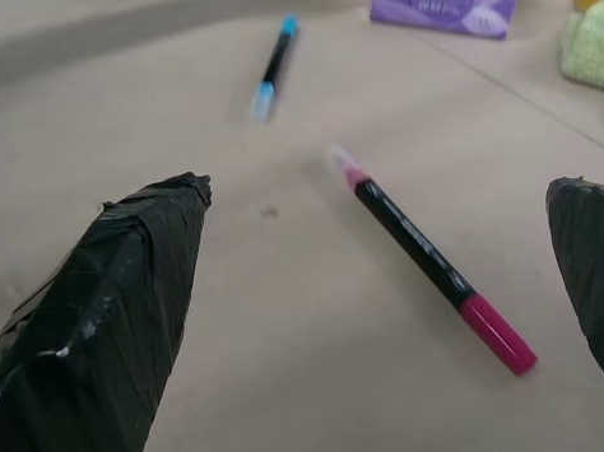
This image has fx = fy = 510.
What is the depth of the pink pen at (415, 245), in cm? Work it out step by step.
True span ≈ 13.7 cm
Opposite edges: (335, 158), (529, 369)
Span in the image = √((529 - 335)² + (369 - 158)²) = 287 px
Depth = focal length × true span / span in the image = 510 × 13.7 / 287 = 24.3 cm
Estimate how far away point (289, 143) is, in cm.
28.9
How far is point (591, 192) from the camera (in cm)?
8.7
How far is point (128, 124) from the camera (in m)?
0.296
